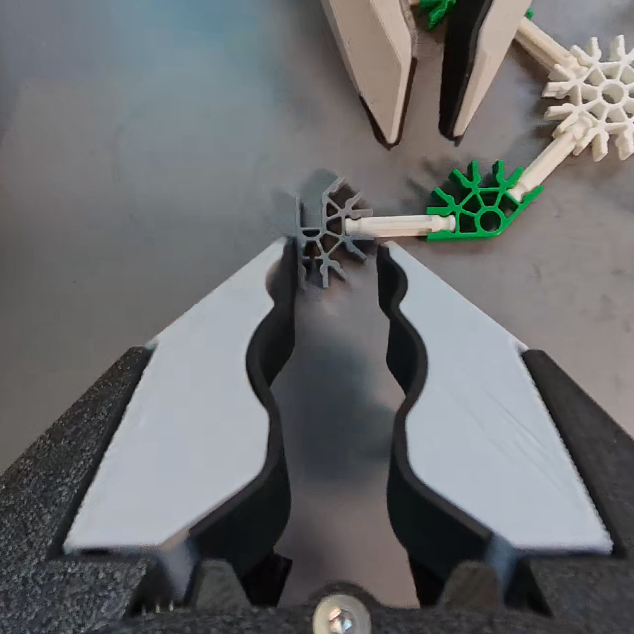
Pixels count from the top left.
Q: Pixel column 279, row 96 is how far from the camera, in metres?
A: 0.161
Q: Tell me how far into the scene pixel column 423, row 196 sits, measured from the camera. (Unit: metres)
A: 0.157
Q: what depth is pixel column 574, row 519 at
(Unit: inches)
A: 2.6
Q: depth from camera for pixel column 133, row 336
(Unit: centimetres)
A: 15.9
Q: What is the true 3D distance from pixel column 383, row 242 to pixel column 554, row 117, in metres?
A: 0.065
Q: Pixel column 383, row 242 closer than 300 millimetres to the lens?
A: Yes
